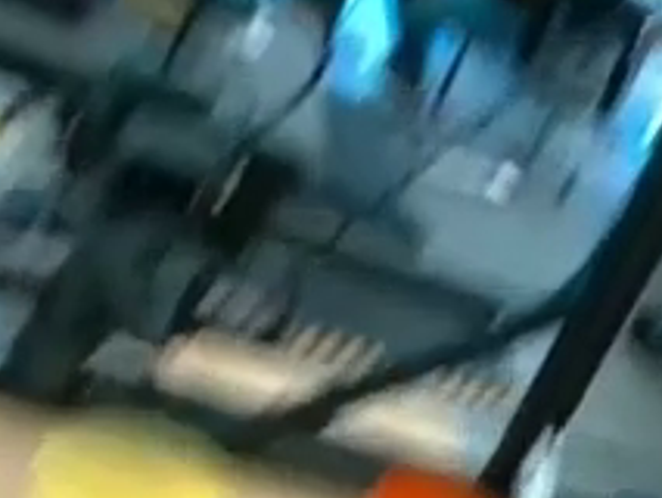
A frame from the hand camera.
### Looking at this photo, what's the depth of the point at 284,390 (cm)?
Approximately 89.9 cm.

### Range to the point at 156,14 (cm)?
Approximately 115.4 cm.

### What's the length of the vector from the point at 303,406 to the point at 243,446 (cm)?
Approximately 5.6 cm.

### Which of the point at 564,390 or the point at 160,303 is the shorter distance from the camera?
The point at 160,303.

